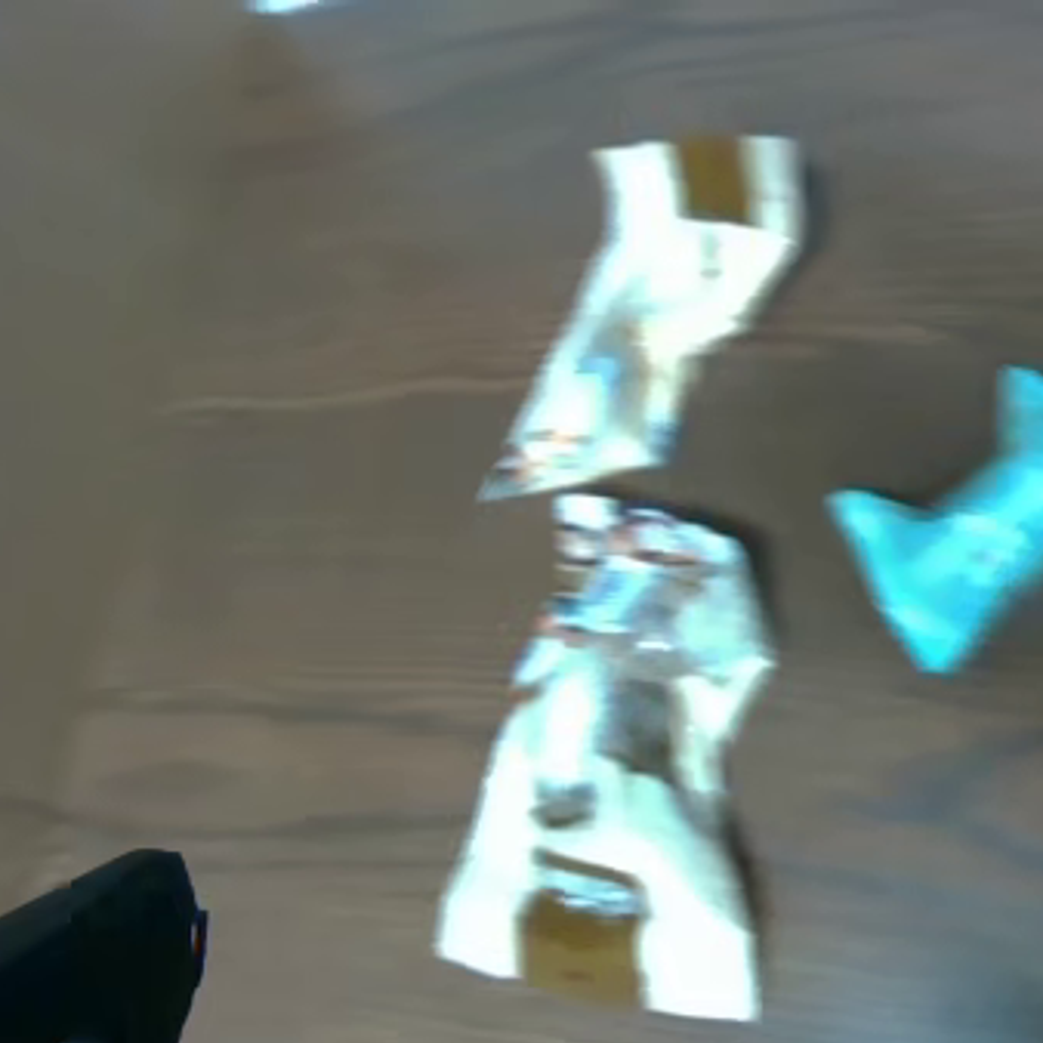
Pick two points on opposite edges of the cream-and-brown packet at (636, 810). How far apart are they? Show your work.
True size ≈ 20.4 cm
Opposite edges: (590, 997), (706, 530)
Size in pixels = √((706 − 590)² + (997 − 530)²) = 481 px
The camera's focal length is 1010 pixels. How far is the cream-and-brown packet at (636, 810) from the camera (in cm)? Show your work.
Depth = focal length × true size / size in pixels = 1010 × 20.4 / 481 = 42.8 cm
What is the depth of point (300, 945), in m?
0.496
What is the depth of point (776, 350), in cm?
51.2
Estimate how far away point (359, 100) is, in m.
0.697
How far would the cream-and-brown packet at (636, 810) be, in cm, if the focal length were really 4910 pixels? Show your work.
Depth = focal length × true size / size in pixels = 4910 × 20.4 / 481 = 208.2 cm
